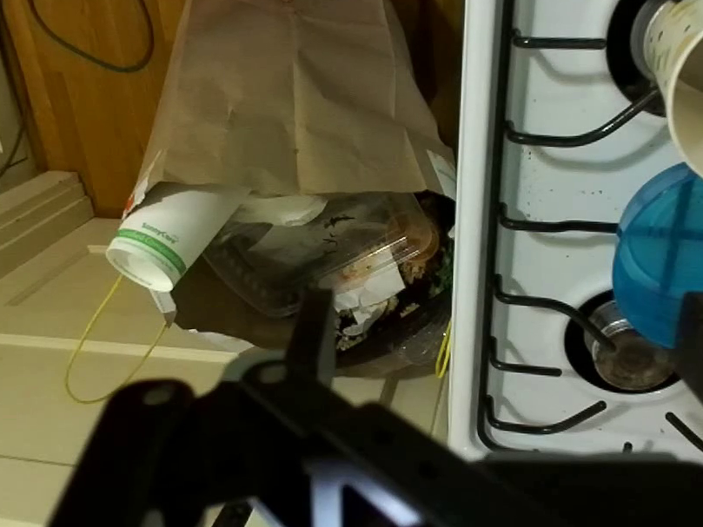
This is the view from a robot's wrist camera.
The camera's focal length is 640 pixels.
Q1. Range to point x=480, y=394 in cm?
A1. The depth is 51.1 centimeters.

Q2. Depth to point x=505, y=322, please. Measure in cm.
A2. Around 48.7 centimeters.

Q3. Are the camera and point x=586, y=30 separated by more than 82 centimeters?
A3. no

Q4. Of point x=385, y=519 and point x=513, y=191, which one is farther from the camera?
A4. Point x=513, y=191, I'd say.

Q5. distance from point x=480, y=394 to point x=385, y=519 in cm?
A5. 44.4 centimeters or so.

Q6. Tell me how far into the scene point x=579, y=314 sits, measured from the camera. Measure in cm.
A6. Roughly 44.2 centimeters from the viewpoint.

